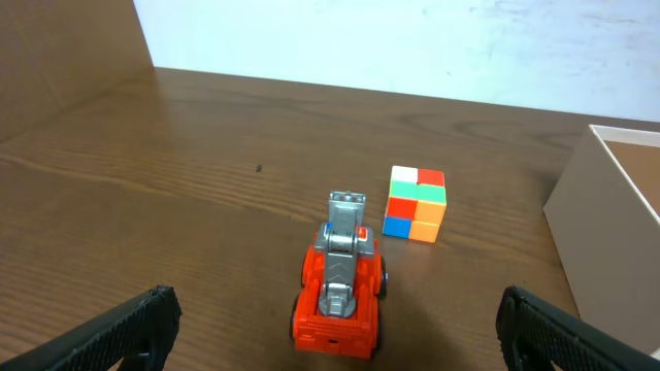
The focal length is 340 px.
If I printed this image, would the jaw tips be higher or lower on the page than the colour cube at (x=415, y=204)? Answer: Lower.
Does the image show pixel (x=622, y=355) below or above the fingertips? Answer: Below.
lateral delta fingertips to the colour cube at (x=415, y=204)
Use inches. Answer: Right 2.9 inches.
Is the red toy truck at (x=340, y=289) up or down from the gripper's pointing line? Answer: Down.
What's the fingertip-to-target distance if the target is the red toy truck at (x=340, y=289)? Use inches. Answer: Approx. 4.7 inches.
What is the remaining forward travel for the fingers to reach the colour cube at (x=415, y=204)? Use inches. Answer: Approx. 7.3 inches.
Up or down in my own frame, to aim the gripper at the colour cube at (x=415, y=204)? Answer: Down.
